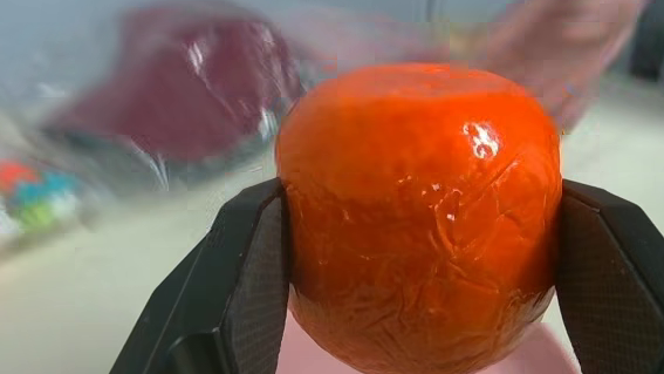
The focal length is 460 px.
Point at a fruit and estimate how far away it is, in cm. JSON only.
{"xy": [419, 218], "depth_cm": 7.5}
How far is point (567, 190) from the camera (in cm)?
8.8
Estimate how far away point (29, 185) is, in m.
0.279
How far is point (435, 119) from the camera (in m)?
0.078
